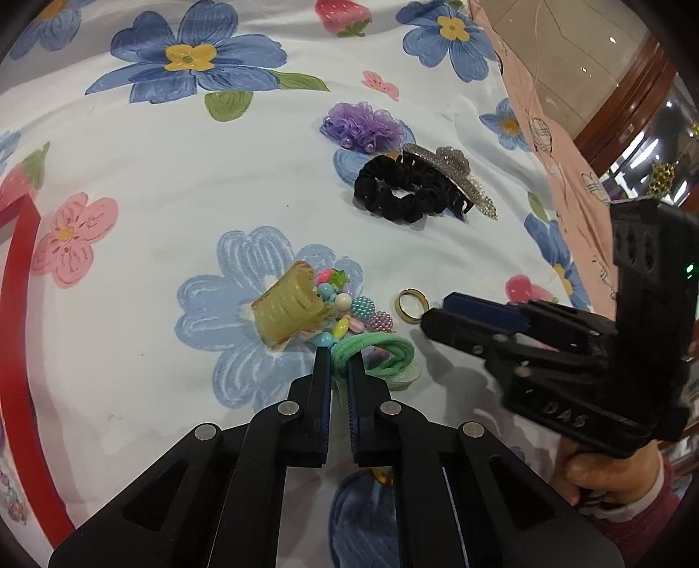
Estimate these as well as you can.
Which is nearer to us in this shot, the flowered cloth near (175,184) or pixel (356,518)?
pixel (356,518)

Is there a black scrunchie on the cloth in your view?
Yes, there is.

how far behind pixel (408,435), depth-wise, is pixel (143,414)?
about 2.6 cm

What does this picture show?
It shows two black grippers over a flower-printed white cloth with hair accessories, beads and a ring on it.

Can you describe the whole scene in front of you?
I'm looking down at a white cloth printed with blue and pink flowers, with hair accessories, colorful beads and a gold-colored ring lying on it. My black gripper jaws are at a green band near the beads. On the right, a hand holds another black gripper, and part of a red frame or edge shows on the left.

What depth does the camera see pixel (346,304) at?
about 14.8 cm

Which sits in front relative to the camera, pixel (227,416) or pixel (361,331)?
pixel (227,416)

